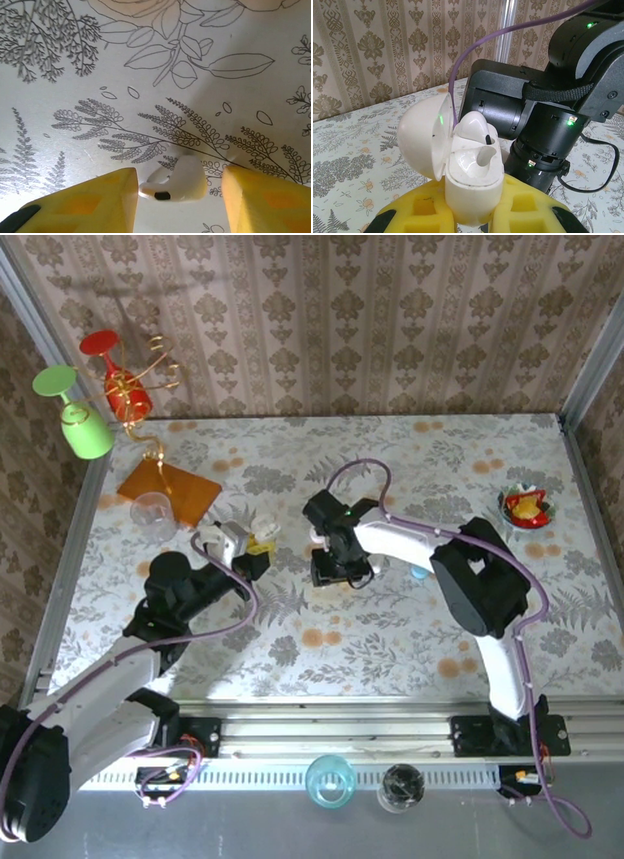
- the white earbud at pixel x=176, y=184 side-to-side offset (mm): 2 to the left
